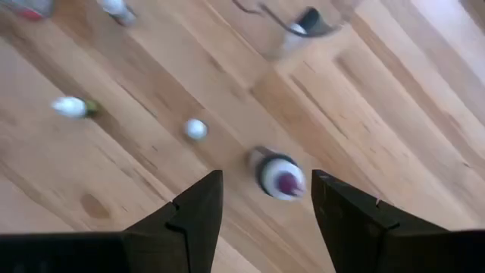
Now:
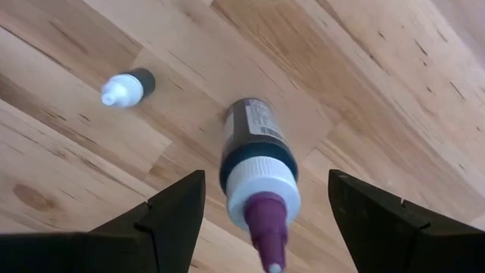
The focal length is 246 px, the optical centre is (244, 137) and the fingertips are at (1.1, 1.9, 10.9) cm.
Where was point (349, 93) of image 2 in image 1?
[326, 149]
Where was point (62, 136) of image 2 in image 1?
[134, 160]
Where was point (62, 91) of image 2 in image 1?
[146, 130]
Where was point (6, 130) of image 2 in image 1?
[98, 151]
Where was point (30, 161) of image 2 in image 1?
[104, 176]
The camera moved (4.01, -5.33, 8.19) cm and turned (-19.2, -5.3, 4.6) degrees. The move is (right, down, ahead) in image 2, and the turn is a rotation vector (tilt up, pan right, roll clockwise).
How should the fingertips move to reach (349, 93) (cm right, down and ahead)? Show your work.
Same point in image 1: (326, 149)
Lens distortion: small
Without the rotation = (326, 149) rotated by (19.2, 5.3, -4.6) degrees = (354, 55)
Disparity in y = 55 - 93 = -38 px
Pixels from centre = 55 - 137 = -82 px
Depth = (focal length * move down - pixels from centre * move ahead) / disparity = (246 * (-5.33) - (-82) * 8.19) / (-38) = (-1311.18 - (-671.58)) / (-38) = -639.6 / (-38) = 16.8 cm
Right of the camera = (x - centre x) * depth / focal length = (349 - 244) * 16.8 / 246 = 7.2 cm
Down from the camera = (y - centre y) * depth / focal length = (93 - 137) * 16.8 / 246 = -3.0 cm
From the fingertips = (right, down, depth) - fingertips = (7.2, -3.0, 16.8) - (1.1, 1.9, 10.9) = (6.1, -4.9, 5.9) cm
Would closing now pinch that exact spot? no
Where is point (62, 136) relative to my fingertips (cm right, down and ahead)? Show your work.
Same point in image 1: (134, 160)
Lens distortion: small
Without the rotation = (134, 160) rotated by (19.2, 5.3, -4.6) degrees = (157, 85)
Disparity in x = 157 - 62 = 95 px
Pixels from centre = 157 - 244 = -87 px
Depth = (focal length * move right - pixels from centre * move ahead) / disparity = (246 * 4.01 - (-87) * 8.19) / 95 = (986.46 - (-712.53)) / 95 = 1698.99 / 95 = 17.9 cm
Right of the camera ≈ -13.4 cm
Down from the camera ≈ 0.0 cm
From the fingertips = (right, down, depth) - fingertips = (-13.4, 0.0, 17.9) - (1.1, 1.9, 10.9) = (-14.5, -1.9, 7.0) cm
Would closing now pinch that exact spot? no
